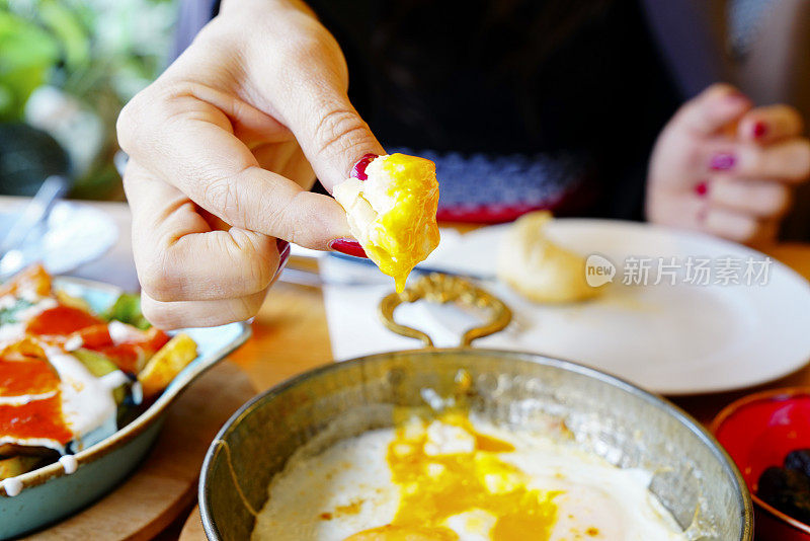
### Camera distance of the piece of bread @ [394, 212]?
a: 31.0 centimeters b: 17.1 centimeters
a

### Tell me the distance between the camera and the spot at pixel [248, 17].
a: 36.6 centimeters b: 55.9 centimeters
a

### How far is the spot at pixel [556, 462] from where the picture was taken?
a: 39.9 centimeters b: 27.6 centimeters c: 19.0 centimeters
a

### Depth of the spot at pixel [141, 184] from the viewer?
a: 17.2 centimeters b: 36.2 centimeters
b

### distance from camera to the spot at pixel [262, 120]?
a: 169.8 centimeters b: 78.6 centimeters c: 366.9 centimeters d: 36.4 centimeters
d

